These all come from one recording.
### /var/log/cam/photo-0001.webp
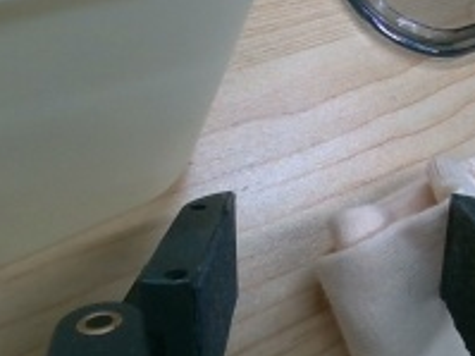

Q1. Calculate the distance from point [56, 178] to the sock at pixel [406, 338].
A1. 7.0 centimetres

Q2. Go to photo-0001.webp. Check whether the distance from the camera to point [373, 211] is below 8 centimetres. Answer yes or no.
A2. no

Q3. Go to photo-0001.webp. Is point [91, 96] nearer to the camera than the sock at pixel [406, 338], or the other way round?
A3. point [91, 96]

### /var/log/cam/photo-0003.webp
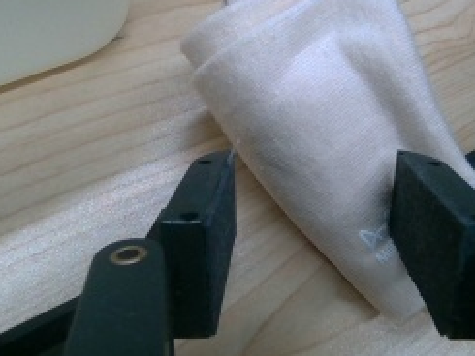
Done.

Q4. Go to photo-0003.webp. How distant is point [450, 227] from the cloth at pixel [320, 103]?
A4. 4.9 centimetres

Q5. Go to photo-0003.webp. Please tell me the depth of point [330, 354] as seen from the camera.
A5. 10.6 centimetres

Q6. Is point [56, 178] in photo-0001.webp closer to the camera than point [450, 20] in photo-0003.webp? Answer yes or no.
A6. yes

